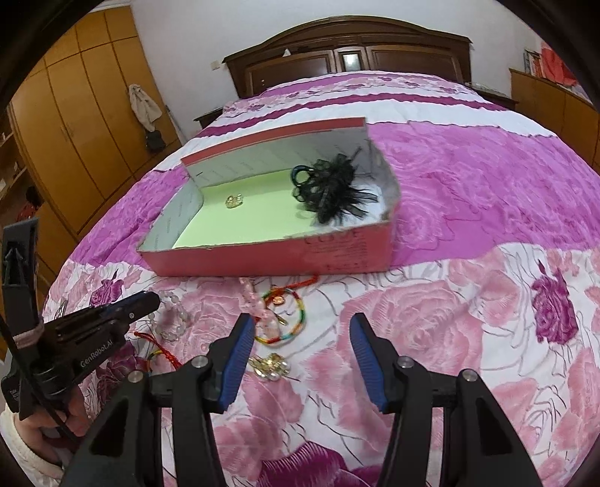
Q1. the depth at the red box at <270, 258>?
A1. About 185 mm.

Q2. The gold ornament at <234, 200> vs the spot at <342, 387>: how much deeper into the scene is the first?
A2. About 177 mm.

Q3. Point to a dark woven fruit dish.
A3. Can't see any dark woven fruit dish.

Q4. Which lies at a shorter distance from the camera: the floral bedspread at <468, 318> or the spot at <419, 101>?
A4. The floral bedspread at <468, 318>.

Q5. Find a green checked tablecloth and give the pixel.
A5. Not in frame.

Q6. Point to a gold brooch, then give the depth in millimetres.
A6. <270, 367>, 154 mm

